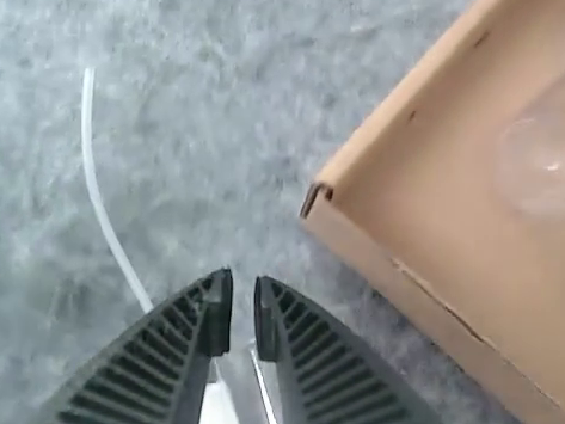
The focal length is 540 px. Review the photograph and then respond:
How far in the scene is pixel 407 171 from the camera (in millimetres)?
207

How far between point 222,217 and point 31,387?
0.087 meters

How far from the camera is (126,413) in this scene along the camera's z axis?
89 millimetres

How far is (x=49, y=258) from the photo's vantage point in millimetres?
194

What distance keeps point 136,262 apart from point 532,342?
0.144 metres

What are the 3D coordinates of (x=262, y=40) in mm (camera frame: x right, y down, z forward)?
(-8, -68, 212)

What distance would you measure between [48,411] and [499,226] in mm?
170

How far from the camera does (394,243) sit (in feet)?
0.662

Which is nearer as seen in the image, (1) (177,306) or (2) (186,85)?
(1) (177,306)

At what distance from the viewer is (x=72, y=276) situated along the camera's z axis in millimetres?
192

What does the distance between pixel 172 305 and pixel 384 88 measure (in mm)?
131

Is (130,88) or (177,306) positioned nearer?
(177,306)

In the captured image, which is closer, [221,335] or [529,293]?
[221,335]

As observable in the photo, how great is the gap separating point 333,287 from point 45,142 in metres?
0.120

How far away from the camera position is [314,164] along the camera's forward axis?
20.3 cm

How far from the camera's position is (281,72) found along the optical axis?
0.210 metres

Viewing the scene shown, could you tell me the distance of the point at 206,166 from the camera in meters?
0.202

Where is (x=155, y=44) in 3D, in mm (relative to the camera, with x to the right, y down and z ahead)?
(-50, -66, 210)

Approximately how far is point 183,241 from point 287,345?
0.316 feet

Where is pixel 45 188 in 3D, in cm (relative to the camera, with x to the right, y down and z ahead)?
(-8.8, -0.9, 19.8)

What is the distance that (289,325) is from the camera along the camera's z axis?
0.378 feet
